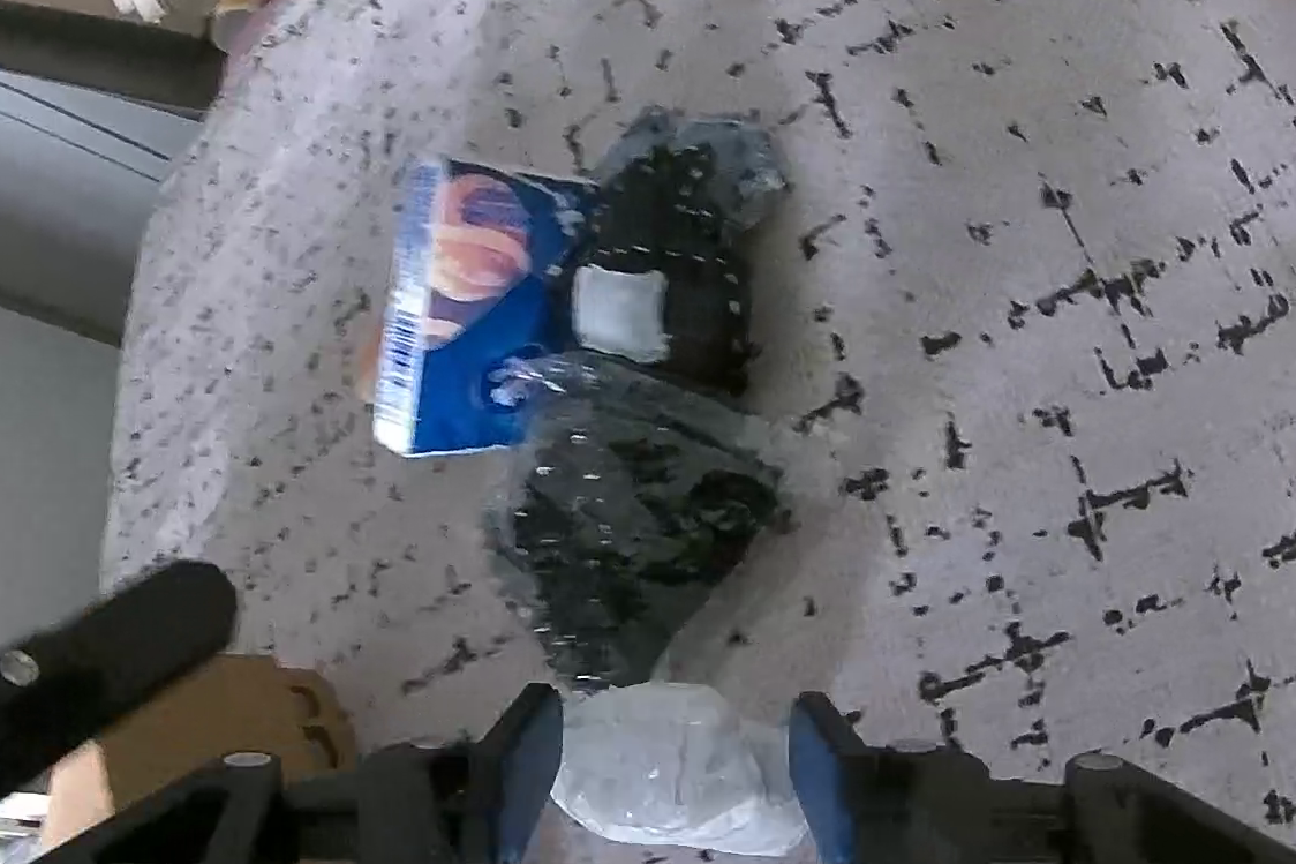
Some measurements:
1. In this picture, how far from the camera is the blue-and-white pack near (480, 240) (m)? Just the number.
0.191
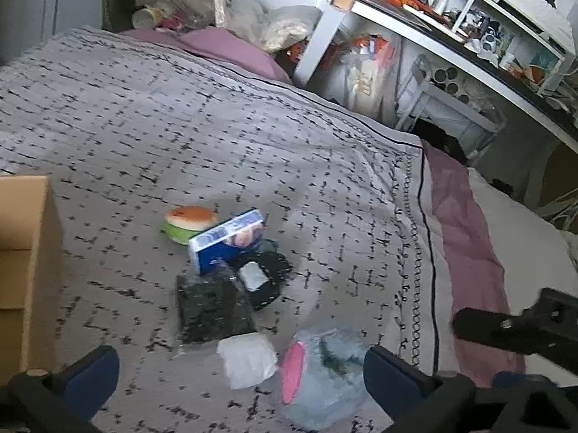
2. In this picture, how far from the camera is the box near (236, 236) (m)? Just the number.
0.366
